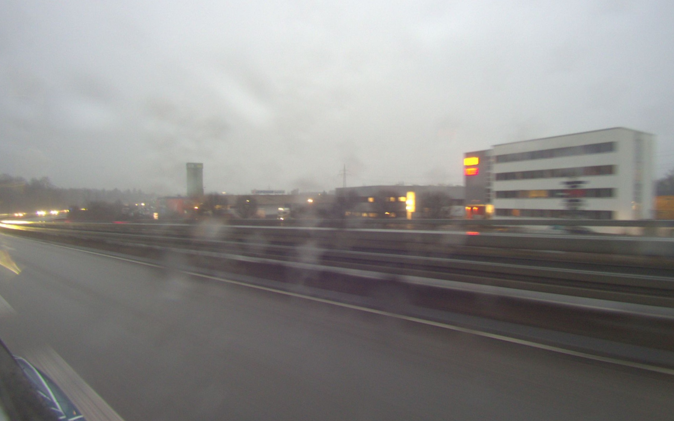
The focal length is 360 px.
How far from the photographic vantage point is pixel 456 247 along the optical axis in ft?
19.4

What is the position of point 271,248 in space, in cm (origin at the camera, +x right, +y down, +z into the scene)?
(-156, 87, 842)

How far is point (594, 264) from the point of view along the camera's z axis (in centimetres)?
510

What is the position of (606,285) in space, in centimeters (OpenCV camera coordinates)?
(324, 88, 438)

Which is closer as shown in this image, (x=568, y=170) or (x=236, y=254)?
(x=236, y=254)

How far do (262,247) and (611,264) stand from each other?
668 centimetres

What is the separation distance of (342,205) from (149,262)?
1964 inches

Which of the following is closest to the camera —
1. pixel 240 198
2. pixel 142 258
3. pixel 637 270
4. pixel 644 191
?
pixel 637 270

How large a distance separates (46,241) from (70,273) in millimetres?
16484

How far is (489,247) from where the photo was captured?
563cm

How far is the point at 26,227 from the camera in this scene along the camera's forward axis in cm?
3128

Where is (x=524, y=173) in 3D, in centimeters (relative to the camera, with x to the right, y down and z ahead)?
(3337, -649, 6448)

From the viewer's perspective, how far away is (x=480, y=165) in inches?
3049

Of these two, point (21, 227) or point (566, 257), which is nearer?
point (566, 257)

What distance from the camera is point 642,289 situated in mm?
4241

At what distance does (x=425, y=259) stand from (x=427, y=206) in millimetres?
46313

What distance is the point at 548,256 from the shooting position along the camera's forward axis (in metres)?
5.28

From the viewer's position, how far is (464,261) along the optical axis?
19.7 feet

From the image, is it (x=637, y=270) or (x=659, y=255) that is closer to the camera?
(x=659, y=255)

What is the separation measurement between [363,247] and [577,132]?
63692mm

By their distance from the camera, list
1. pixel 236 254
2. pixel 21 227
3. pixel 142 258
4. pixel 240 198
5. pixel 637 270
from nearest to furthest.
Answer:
pixel 637 270
pixel 236 254
pixel 142 258
pixel 21 227
pixel 240 198

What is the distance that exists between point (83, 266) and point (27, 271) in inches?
50.9

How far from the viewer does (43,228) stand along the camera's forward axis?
27.0 meters
